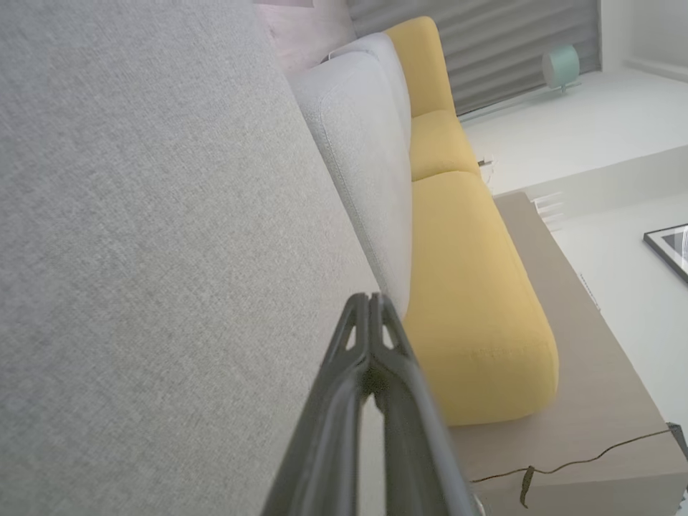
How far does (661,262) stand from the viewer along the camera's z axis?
1.471 m

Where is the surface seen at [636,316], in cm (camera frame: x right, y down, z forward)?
(118.6, 23.5, 131.3)

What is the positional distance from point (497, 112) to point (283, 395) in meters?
3.518

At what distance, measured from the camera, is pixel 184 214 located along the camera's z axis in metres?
0.195

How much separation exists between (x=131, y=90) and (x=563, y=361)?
1190mm

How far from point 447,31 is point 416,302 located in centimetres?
316.7

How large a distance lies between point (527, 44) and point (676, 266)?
8.570 feet

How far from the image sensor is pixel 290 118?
374 mm

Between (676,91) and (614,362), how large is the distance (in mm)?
2423

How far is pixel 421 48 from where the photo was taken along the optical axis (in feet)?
8.354

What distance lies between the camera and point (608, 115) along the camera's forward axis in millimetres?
2249

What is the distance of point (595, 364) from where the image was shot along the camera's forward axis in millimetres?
951

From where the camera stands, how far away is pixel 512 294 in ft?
2.937

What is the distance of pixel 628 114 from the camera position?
2160 mm

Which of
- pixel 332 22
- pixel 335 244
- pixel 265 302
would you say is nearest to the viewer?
pixel 265 302

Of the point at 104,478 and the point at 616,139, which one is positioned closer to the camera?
the point at 104,478

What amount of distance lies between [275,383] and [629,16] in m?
4.172

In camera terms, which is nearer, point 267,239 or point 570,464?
point 267,239

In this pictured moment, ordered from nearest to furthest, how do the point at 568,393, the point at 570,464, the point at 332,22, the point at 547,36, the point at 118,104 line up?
the point at 118,104 < the point at 570,464 < the point at 568,393 < the point at 332,22 < the point at 547,36

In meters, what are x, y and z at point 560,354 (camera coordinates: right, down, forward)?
(0.667, 0.298, 1.023)

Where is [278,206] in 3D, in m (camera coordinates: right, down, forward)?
(-0.052, -0.041, 0.285)

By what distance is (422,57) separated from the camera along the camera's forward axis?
256.3 cm

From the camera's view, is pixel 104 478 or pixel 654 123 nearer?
pixel 104 478
